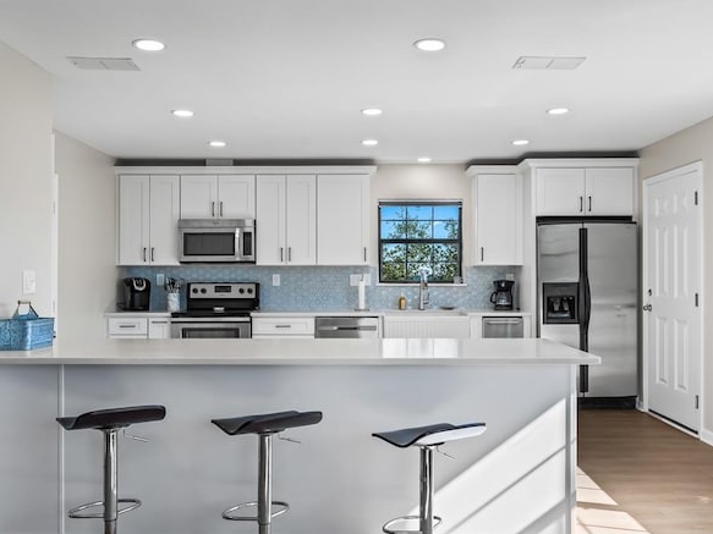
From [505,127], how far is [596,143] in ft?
3.84

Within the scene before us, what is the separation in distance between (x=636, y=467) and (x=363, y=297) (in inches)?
119

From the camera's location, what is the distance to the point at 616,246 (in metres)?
6.21

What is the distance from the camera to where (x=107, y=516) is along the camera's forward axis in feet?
9.57

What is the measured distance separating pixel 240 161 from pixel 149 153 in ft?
2.81

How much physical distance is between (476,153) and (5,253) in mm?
4259

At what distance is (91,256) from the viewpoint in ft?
20.0

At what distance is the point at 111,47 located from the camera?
3.42 meters

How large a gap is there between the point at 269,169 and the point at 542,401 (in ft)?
13.2

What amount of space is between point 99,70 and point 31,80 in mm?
348

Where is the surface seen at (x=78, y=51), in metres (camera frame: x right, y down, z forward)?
(-1.39, -1.07, 3.49)

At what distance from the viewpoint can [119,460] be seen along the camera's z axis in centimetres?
329

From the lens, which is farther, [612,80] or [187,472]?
[612,80]

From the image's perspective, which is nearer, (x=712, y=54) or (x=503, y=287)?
(x=712, y=54)

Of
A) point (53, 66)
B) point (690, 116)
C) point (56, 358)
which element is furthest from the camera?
point (690, 116)

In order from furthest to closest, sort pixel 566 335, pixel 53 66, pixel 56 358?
pixel 566 335 → pixel 53 66 → pixel 56 358

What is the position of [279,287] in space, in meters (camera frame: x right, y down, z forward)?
(-0.77, 0.21, 6.99)

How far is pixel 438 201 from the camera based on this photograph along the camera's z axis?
698 centimetres

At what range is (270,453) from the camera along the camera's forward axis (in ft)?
9.37

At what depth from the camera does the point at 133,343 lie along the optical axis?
3.69 m

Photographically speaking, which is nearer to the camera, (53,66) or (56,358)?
(56,358)

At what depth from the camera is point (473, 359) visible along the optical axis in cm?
304

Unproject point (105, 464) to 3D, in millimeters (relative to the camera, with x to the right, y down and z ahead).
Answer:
(-1038, 820, 2898)
